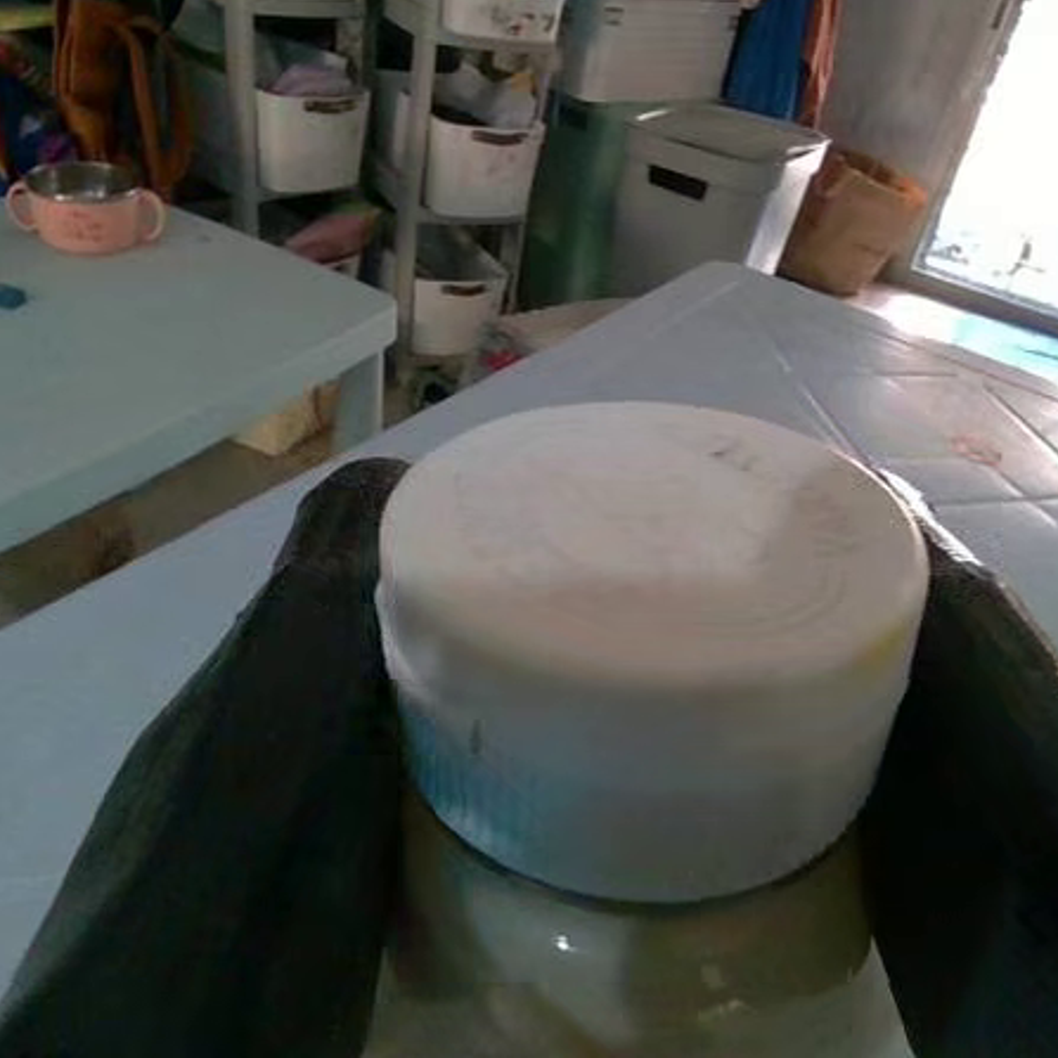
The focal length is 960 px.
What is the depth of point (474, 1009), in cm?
6.5
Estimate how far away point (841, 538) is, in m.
0.067
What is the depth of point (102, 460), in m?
0.773
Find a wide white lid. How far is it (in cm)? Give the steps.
Position in the image: (652, 607)
Edges: (389, 650), (910, 650)
Apparent size = 910 − 389 = 521 px
Actual size ≈ 3.3 cm
Depth = focal length × actual size / apparent size = 960 × 3.3 / 521 = 6.1 cm
